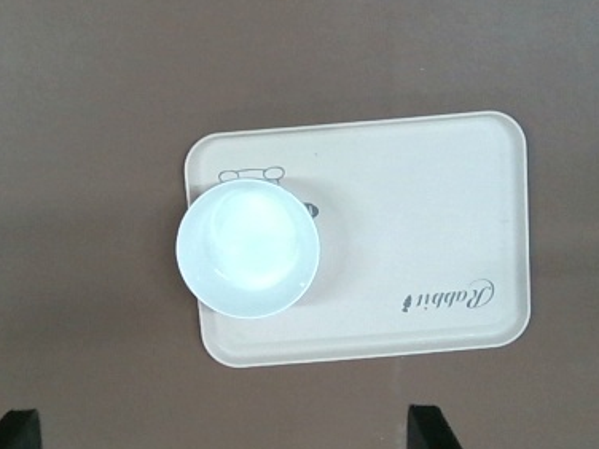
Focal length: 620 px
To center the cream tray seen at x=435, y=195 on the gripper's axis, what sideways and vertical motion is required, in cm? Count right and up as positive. +16.4, +1.8
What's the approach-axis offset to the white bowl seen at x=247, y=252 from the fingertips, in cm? 38.7
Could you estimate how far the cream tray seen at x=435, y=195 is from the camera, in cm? 56.1
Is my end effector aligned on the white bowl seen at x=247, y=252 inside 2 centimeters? no
